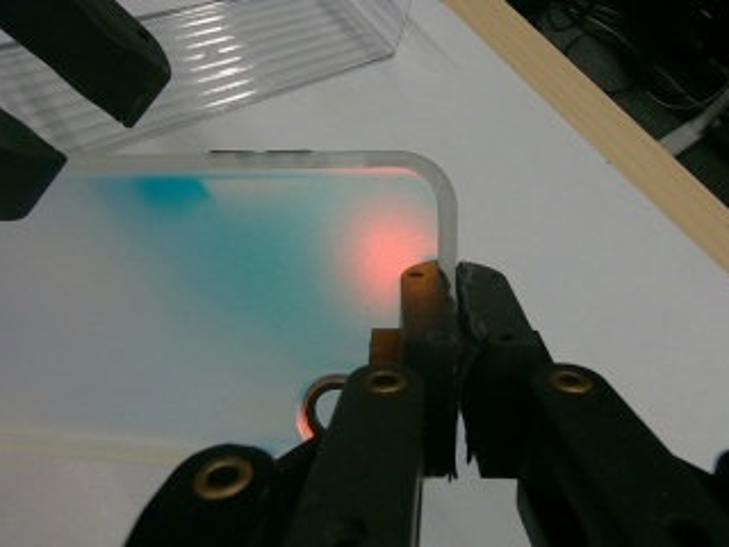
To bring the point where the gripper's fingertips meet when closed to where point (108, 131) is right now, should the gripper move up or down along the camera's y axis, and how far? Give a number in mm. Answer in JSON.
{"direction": "up", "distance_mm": 86}

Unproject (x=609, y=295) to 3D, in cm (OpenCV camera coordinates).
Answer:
(15.5, 1.4, 30.0)

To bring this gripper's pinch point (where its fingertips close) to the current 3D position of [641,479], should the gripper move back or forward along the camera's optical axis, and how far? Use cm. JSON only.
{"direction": "back", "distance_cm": 6.0}

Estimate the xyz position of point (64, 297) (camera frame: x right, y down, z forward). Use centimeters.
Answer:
(-6.2, 0.5, 10.9)

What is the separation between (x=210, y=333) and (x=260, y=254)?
2.1cm

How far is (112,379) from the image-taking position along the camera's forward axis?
4.43 inches

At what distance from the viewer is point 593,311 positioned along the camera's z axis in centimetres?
29.2

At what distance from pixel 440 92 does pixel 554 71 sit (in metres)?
0.14

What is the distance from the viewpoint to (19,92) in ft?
0.94

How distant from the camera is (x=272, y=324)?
0.327 feet

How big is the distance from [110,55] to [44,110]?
172 mm

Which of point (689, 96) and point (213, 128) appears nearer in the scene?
point (213, 128)

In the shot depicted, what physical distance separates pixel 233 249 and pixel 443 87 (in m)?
0.31

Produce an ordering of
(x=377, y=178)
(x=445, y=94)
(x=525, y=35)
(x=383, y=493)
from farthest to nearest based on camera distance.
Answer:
(x=525, y=35) > (x=445, y=94) > (x=377, y=178) > (x=383, y=493)

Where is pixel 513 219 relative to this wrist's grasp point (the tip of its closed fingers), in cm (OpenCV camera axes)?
(7.9, -4.1, 20.3)

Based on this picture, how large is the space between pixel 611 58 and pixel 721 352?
5.084 feet

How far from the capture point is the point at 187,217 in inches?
3.82

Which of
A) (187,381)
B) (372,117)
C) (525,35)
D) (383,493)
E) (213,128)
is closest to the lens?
(383,493)

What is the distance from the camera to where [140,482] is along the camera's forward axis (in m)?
0.21

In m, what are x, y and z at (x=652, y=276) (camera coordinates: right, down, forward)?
(0.192, 0.002, 0.314)

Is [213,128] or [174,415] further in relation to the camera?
[213,128]

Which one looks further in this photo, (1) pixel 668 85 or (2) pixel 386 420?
(1) pixel 668 85

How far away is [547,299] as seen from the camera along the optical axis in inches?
11.41

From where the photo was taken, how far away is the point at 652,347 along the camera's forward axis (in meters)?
0.29

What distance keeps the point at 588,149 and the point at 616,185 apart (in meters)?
0.04

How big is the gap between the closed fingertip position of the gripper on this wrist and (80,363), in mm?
81

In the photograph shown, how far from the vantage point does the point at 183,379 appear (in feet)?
0.35
